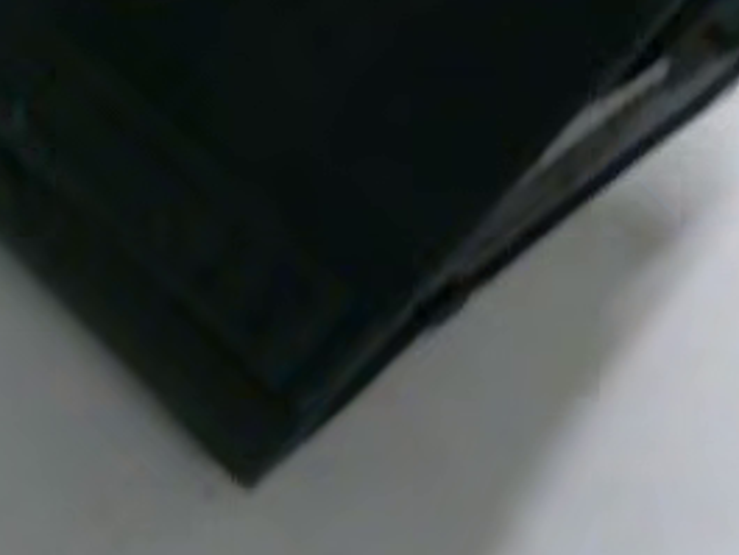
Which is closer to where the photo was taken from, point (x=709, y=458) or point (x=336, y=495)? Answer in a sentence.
Between point (x=709, y=458) and point (x=336, y=495), the one more in the foreground is point (x=336, y=495).
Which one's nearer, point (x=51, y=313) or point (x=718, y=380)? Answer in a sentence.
For point (x=51, y=313) versus point (x=718, y=380), closer to the camera is point (x=51, y=313).
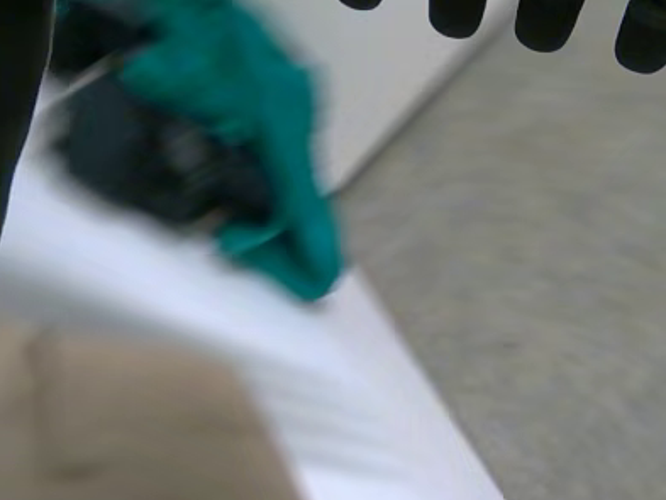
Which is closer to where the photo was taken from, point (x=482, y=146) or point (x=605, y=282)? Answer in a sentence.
Between point (x=482, y=146) and point (x=605, y=282), the one more in the foreground is point (x=605, y=282).
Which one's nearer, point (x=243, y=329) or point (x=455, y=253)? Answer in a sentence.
For point (x=243, y=329) versus point (x=455, y=253), closer to the camera is point (x=243, y=329).
